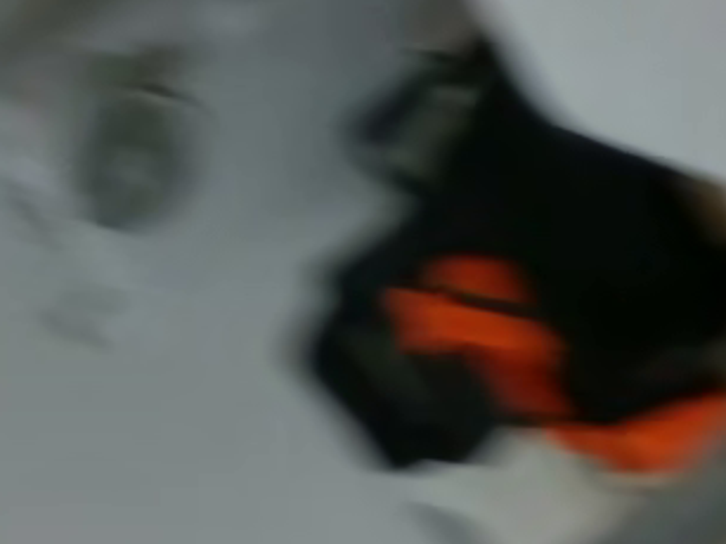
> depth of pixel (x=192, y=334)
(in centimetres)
256
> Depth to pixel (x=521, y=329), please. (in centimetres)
220
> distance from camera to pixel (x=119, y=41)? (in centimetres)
236
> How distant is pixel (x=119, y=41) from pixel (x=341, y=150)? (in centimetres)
44
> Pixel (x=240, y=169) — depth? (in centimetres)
248
